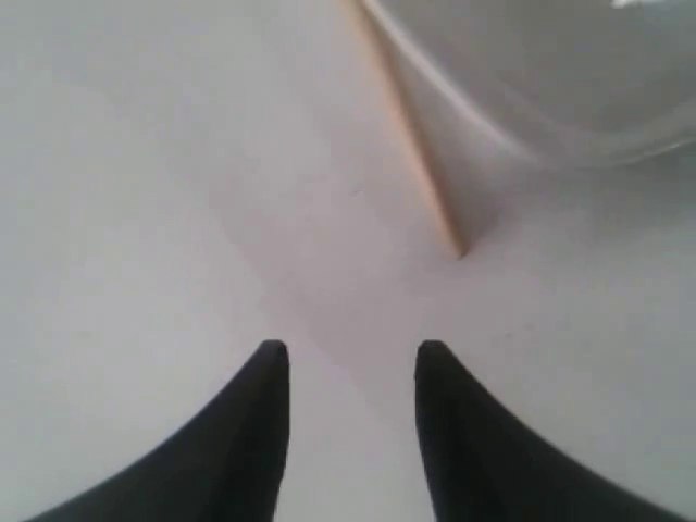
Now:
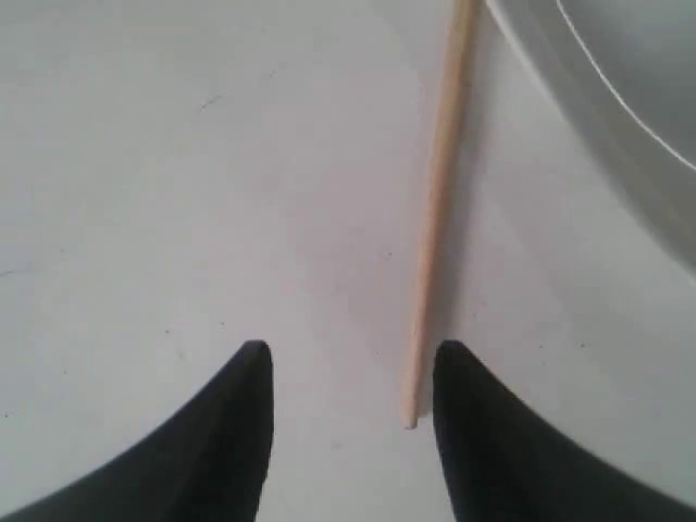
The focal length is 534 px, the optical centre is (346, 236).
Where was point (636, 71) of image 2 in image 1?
out of view
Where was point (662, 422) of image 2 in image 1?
[439, 278]
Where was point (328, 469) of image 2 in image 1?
[77, 367]
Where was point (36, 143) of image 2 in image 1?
out of view
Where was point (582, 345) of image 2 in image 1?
[349, 201]
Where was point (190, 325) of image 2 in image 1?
out of view
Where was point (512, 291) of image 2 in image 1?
[269, 147]
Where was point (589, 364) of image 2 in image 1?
[358, 222]
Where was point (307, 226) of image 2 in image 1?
[20, 86]
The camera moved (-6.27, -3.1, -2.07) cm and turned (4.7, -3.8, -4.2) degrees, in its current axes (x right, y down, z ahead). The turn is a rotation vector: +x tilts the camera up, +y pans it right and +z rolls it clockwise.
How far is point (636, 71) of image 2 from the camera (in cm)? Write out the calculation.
Same point in image 1: out of view, so can't triangulate
Depth by eye: about 16.6 cm
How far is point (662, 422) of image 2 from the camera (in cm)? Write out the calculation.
Same point in image 1: (439, 278)
Lens distortion: small
With the camera's turn undone = (439, 278) rotated by (-4.7, 3.8, 4.2) degrees = (472, 332)
Parallax in x = 472 - 662 = -190 px
Pixels from centre = 472 - 346 = 126 px
Depth = (focal length * move right - pixels from centre * move ahead) / parallax = (534 * (-6.27) - 126 * (-2.07)) / (-190) = (-3348.18 - (-260.82)) / (-190) = -3087.36 / (-190) = 16.2 cm
